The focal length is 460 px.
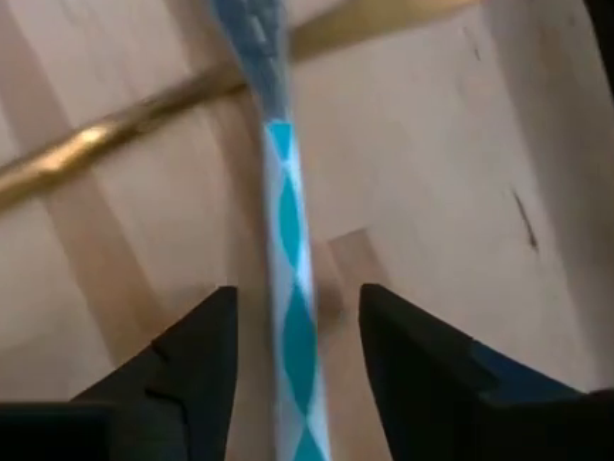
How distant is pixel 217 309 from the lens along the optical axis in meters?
0.088

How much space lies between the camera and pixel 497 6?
0.379 ft

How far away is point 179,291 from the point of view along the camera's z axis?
0.111 m

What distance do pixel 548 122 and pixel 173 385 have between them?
0.110 m

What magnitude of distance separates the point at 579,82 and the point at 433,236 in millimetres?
53

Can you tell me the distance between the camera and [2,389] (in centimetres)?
10.7

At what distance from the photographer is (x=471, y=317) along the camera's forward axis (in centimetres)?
12.5

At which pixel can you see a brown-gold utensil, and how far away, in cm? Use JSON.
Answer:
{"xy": [51, 169], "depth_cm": 10.2}

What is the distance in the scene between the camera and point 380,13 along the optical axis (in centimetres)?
11.1

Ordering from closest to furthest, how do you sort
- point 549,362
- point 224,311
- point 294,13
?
1. point 224,311
2. point 294,13
3. point 549,362

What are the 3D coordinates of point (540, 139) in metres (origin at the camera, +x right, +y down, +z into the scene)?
(0.058, -0.023, 0.122)

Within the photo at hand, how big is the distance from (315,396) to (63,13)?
0.358ft

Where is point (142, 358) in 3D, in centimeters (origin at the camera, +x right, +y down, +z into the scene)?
(-2.5, 1.9, 6.7)

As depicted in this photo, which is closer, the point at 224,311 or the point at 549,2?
the point at 224,311

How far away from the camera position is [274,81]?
108 mm

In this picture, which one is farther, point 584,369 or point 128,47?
point 584,369

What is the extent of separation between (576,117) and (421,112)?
0.040 m

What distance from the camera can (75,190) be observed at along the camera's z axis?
0.104 m
